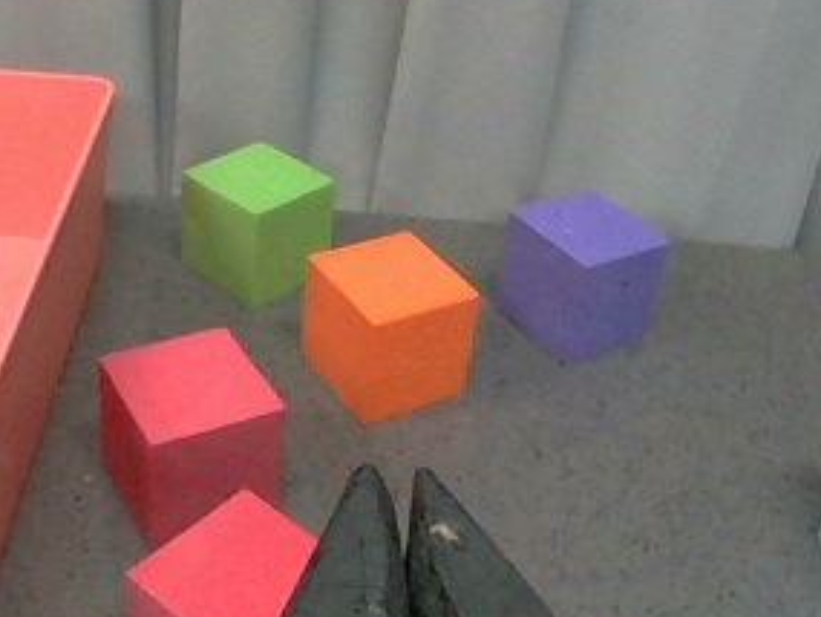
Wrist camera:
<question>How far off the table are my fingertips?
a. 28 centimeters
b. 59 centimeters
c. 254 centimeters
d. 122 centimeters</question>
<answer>a</answer>
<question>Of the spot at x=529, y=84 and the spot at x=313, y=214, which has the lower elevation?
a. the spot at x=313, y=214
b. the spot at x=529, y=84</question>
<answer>a</answer>
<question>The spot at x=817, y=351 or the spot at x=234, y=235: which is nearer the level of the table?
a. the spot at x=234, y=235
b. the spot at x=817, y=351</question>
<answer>b</answer>
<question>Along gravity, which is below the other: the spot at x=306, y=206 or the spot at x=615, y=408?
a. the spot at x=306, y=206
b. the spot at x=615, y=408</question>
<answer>b</answer>
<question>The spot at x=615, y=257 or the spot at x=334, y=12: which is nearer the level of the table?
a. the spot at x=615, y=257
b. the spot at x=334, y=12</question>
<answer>a</answer>
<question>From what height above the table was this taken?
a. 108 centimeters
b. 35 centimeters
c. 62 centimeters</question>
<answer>b</answer>
